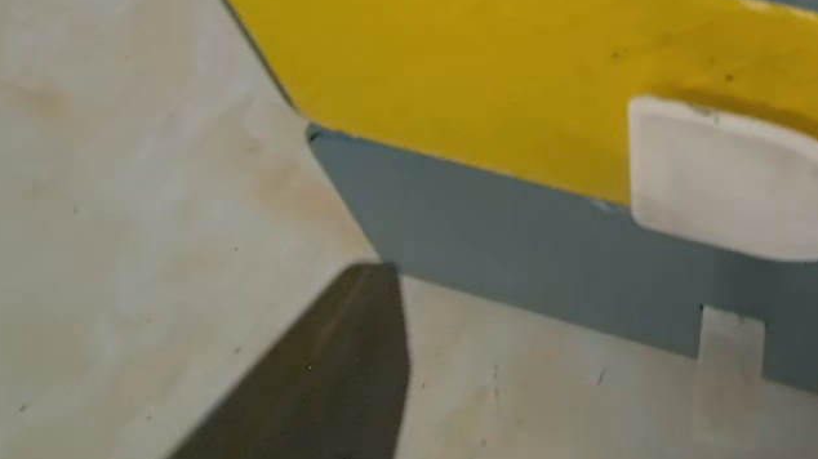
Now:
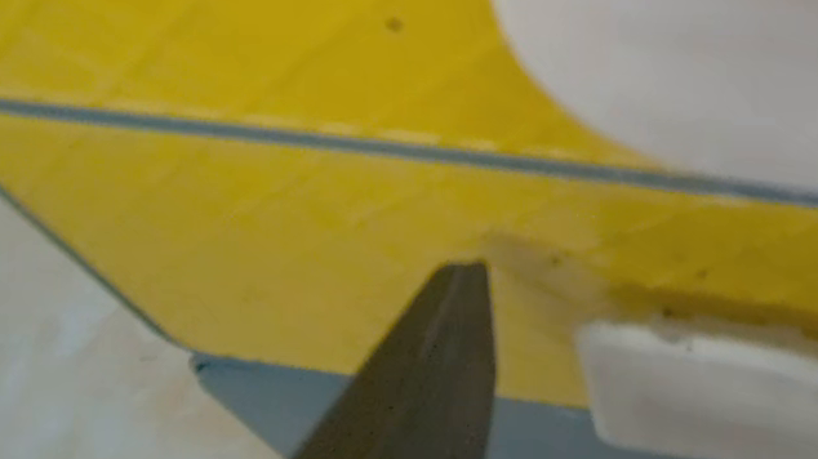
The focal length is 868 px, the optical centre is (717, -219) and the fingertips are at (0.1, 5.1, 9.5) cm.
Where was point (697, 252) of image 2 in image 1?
[727, 56]
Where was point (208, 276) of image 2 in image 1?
[340, 50]
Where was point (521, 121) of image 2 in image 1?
out of view
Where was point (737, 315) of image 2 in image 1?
[755, 111]
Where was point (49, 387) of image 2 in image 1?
[174, 162]
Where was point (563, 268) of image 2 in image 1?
[620, 63]
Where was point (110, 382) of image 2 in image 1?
[222, 164]
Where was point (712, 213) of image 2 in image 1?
[742, 17]
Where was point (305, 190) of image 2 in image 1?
out of view
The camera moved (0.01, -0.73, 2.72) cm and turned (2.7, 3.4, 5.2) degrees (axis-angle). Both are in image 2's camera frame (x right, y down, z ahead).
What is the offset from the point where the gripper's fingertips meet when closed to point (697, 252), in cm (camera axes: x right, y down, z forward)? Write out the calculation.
In image 1: (727, 56)
Lens distortion: small
Corrected for the turn = (727, 56) rotated by (-2.7, -3.4, -5.2) degrees = (702, 102)
Parallax in y = 102 − 252 = -150 px
Pixels from centre = 102 − (-219) = 321 px
Depth = (focal length × move down − pixels from centre × move ahead) / parallax = (868 × (-0.73) − 321 × 2.72) / (-150) = (-633.64 − 873.12) / (-150) = -1506.76 / (-150) = 10.0 cm
Right of the camera ≈ -0.2 cm
Down from the camera ≈ 5.0 cm
From the fingertips = (right, down, depth) − fingertips = (-0.2, 5.0, 10.0) − (0.1, 5.1, 9.5) = (-0.3, -0.1, 0.5) cm
Is that point where the fingertips would close? maybe
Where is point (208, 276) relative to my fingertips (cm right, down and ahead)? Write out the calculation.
In image 1: (340, 50)
Lens distortion: small
Corrected for the turn = (340, 50) rotated by (-2.7, -3.4, -5.2) degrees = (299, 141)
Parallax in y = 141 − 276 = -135 px
Pixels from centre = 141 − (-219) = 360 px
Depth = (focal length × move down − pixels from centre × move ahead) / parallax = (868 × (-0.73) − 360 × 2.72) / (-135) = (-633.64 − 979.2) / (-135) = -1612.84 / (-135) = 11.9 cm
Right of the camera ≈ -7.0 cm
Down from the camera ≈ 6.3 cm
From the fingertips = (right, down, depth) − fingertips = (-7.0, 6.3, 11.9) − (0.1, 5.1, 9.5) = (-7.1, 1.2, 2.4) cm
Is that point where the fingertips would close? no
